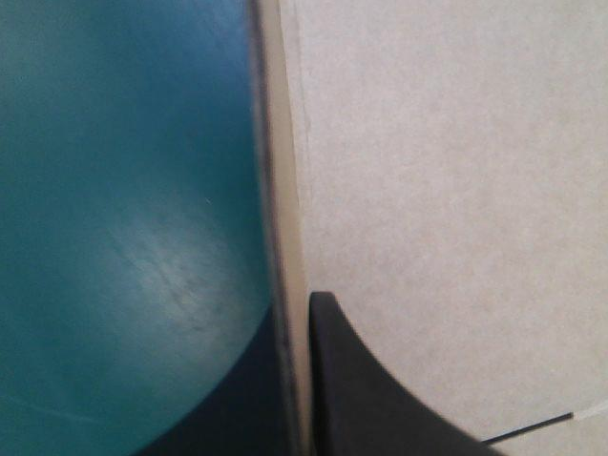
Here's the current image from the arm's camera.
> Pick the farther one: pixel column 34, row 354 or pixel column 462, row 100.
pixel column 34, row 354
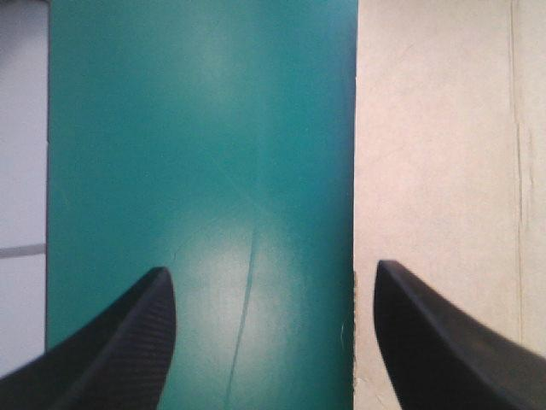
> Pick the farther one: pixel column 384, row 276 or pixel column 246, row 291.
pixel column 246, row 291
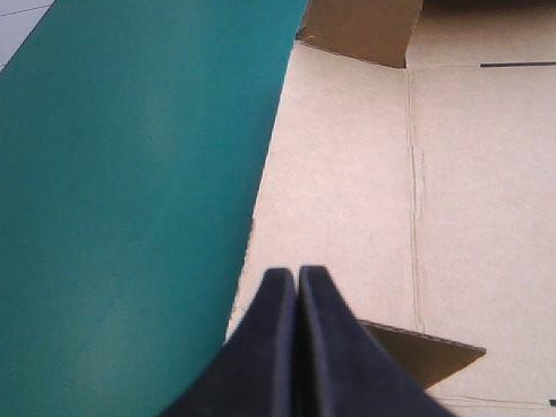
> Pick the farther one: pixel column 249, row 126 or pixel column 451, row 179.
pixel column 249, row 126
